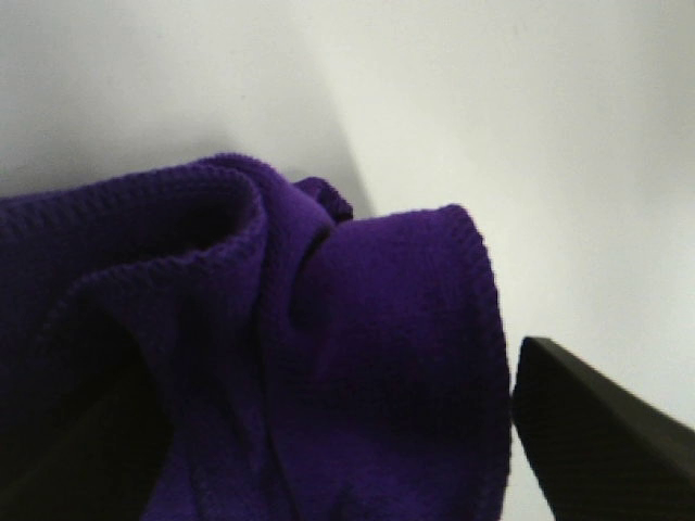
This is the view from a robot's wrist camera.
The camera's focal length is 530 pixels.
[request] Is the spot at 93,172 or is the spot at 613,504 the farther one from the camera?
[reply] The spot at 93,172.
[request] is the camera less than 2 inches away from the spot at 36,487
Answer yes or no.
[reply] no
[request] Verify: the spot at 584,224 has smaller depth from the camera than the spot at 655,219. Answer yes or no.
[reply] yes
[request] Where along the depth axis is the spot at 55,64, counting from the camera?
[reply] Maybe 4.8 inches.
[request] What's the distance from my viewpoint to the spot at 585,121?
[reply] Maybe 9.6 inches.
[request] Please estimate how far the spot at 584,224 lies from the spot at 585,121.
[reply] It comes to 1.8 inches.
